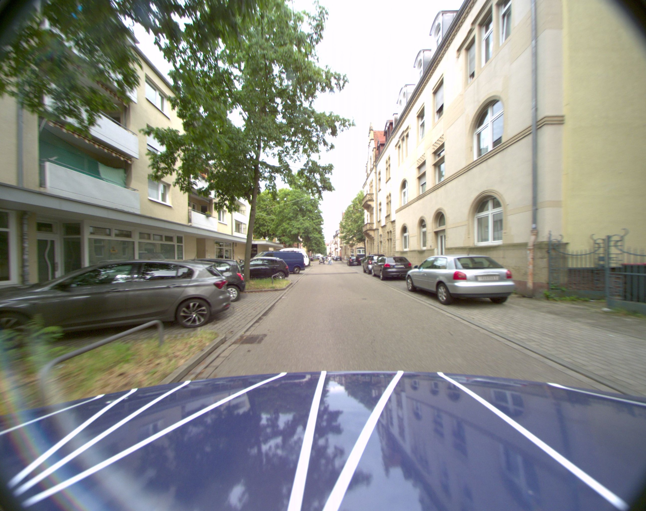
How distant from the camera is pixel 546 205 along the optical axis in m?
6.68

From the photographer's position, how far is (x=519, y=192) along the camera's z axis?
7.57 metres

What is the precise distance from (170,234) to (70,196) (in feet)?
19.7

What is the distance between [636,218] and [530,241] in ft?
8.39

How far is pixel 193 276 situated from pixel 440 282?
6433 mm

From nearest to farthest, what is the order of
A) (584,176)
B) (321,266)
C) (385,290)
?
(584,176) < (385,290) < (321,266)

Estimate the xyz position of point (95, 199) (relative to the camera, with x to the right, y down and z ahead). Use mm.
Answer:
(-9333, -2386, 9265)

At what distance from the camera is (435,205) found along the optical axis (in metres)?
13.2

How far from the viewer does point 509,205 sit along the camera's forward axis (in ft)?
26.2

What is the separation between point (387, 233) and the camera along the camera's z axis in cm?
2369

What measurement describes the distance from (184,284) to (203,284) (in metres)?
0.37

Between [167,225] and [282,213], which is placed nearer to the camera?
[167,225]

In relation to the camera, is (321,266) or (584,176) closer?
(584,176)

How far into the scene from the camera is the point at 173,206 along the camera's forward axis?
14.6m

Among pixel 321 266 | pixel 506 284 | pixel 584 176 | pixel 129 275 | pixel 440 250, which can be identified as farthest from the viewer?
pixel 321 266

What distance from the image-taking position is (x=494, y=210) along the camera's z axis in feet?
29.5

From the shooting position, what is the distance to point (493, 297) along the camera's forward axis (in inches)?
227

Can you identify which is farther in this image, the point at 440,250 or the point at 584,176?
the point at 440,250

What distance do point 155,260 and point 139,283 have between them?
1028cm

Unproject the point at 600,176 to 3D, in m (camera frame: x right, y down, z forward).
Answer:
(7.90, -2.33, 6.50)

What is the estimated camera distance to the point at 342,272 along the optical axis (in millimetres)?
19889

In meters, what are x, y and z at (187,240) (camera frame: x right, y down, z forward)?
(-9.73, -1.21, 16.17)

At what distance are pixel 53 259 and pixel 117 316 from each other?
8370mm
